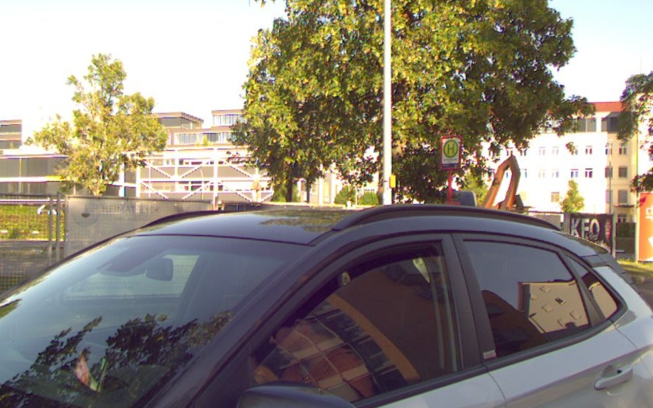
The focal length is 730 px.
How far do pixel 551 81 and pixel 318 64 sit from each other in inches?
214

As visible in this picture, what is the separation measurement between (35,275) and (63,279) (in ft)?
0.98

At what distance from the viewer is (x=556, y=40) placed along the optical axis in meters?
16.2

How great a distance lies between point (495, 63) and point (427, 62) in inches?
56.0

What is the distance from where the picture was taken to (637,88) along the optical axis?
42.2m

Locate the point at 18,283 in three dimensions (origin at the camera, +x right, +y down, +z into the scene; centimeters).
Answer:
(-116, 29, 262)

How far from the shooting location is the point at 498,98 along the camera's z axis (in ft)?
61.5

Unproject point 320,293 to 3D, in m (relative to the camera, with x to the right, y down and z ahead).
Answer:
(-0.05, 0.43, 3.68)

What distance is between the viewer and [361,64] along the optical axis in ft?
57.0

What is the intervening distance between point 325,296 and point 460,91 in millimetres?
12666

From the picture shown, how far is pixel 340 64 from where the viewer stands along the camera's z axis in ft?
54.5

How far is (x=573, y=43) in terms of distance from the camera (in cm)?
1616

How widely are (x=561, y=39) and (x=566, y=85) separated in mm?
1769

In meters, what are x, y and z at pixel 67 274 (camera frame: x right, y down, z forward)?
(-0.88, 0.23, 2.39)

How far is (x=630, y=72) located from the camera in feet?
142

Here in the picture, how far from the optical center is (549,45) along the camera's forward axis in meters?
15.7

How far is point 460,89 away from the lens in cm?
1594
